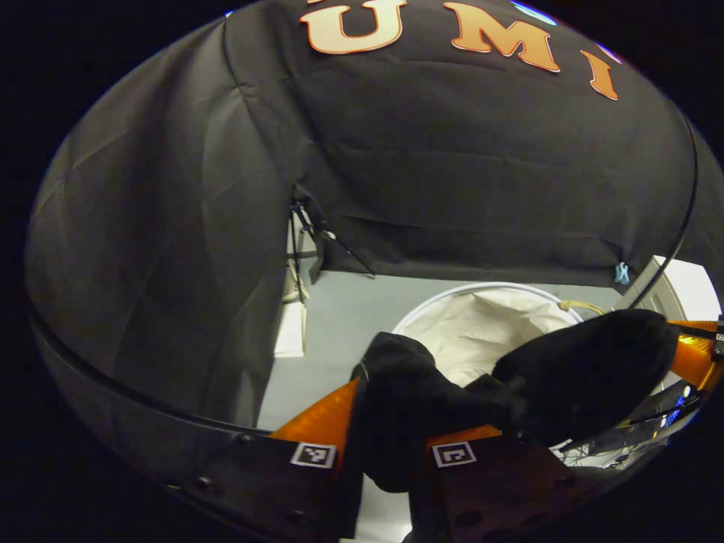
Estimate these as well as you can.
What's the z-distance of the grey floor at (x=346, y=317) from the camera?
roughly 95.3 cm
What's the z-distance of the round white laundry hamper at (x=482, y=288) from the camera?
roughly 42.4 cm
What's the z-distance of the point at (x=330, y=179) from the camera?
roughly 79.1 cm
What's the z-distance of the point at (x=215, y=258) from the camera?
roughly 63.9 cm
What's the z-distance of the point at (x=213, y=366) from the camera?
roughly 61.3 cm
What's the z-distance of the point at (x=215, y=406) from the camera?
roughly 57.5 cm
